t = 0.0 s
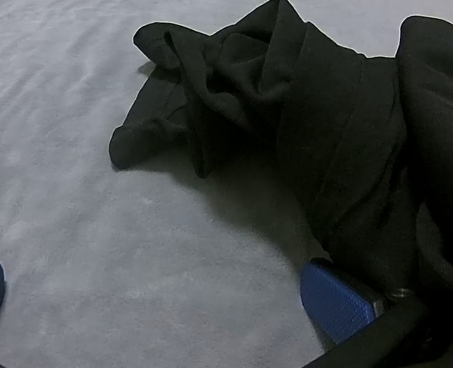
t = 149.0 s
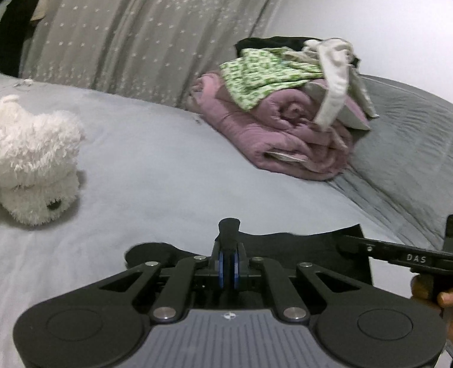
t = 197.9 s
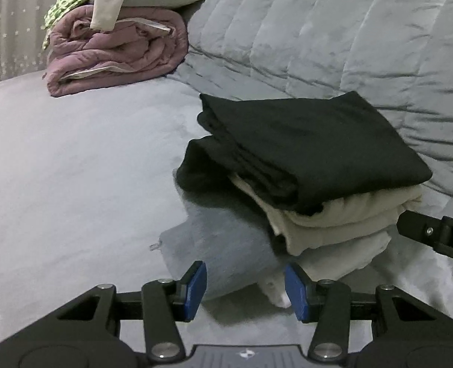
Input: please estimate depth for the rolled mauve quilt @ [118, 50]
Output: 84.8 centimetres.
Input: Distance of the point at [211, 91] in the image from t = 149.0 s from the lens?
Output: Estimated at 153.3 centimetres.
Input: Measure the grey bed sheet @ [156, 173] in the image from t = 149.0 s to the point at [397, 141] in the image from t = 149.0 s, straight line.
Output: Estimated: 98.5 centimetres.
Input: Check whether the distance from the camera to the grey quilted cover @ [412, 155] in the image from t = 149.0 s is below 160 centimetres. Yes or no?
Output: Yes.
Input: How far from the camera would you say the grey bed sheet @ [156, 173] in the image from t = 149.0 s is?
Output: The camera is 41.9 centimetres from the grey bed sheet @ [156, 173] in the image from t = 149.0 s.
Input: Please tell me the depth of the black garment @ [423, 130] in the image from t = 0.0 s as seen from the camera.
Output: The camera is 11.6 centimetres from the black garment @ [423, 130] in the image from t = 0.0 s.
